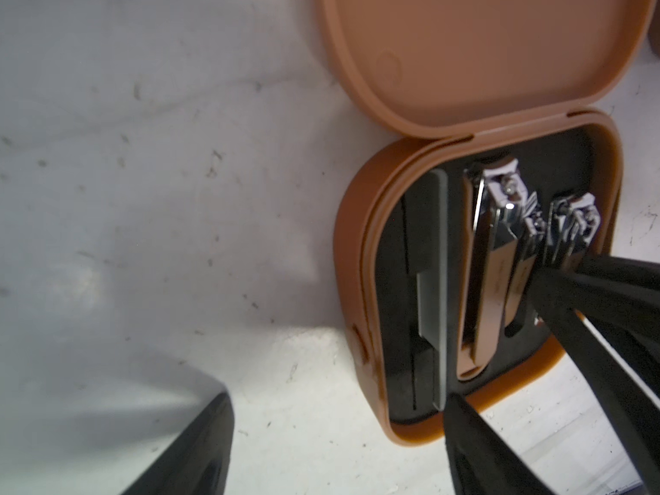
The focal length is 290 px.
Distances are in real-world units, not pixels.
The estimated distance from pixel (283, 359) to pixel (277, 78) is 0.080m.
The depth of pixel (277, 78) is 0.069m.
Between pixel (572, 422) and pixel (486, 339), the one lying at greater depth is pixel (572, 422).
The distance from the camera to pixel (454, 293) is 0.095m.
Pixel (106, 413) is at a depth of 0.085m.
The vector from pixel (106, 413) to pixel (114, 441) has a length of 0.010m.
